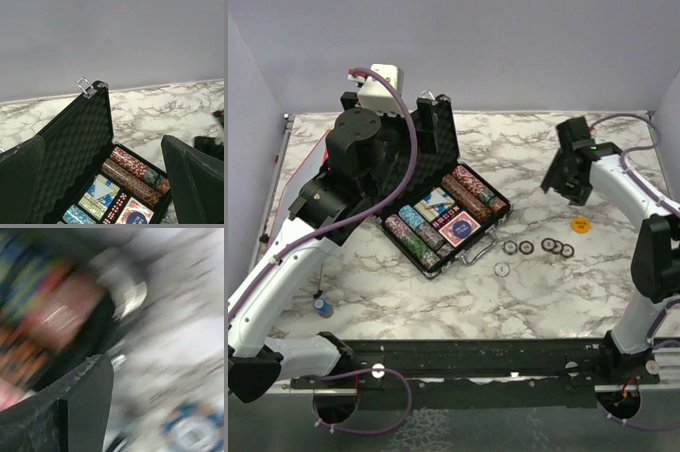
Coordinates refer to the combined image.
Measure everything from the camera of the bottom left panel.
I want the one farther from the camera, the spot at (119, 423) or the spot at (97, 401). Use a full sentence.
Ranking the spot at (119, 423) and the spot at (97, 401) by depth, the farther comes out as the spot at (119, 423).
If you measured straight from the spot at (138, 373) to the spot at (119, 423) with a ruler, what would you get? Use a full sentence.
The Euclidean distance from the spot at (138, 373) to the spot at (119, 423) measures 4.2 cm.
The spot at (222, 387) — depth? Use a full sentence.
Seen from the camera, the spot at (222, 387) lies at a depth of 26.0 cm.
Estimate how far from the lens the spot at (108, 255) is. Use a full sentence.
In this image, the depth of the spot at (108, 255) is roughly 22.2 cm.
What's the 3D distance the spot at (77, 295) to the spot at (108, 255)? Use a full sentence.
In the real scene, the spot at (77, 295) and the spot at (108, 255) are separated by 2.5 cm, point to point.
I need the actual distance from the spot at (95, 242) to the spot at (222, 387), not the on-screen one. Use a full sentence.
The actual distance between the spot at (95, 242) and the spot at (222, 387) is close to 10.9 cm.
